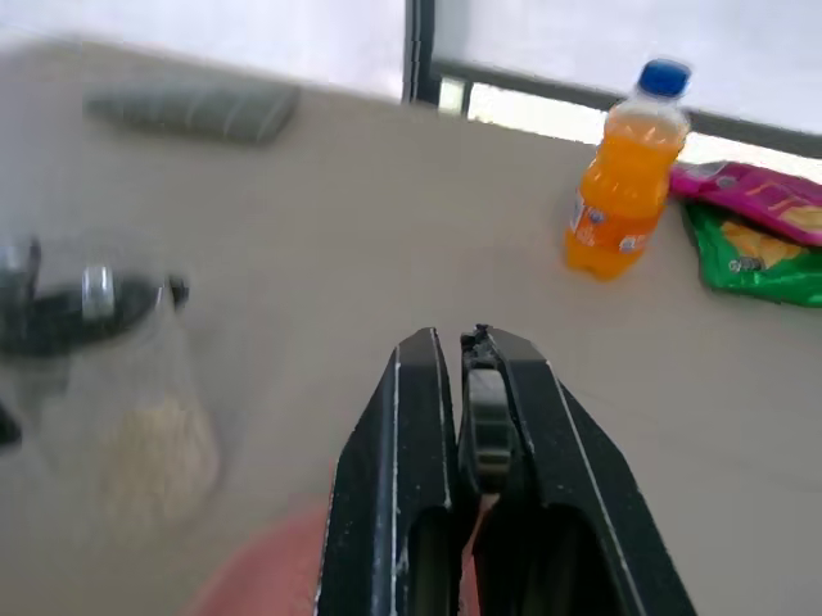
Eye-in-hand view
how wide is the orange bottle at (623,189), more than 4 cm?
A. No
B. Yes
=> B
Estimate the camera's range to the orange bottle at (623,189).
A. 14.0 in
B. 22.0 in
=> A
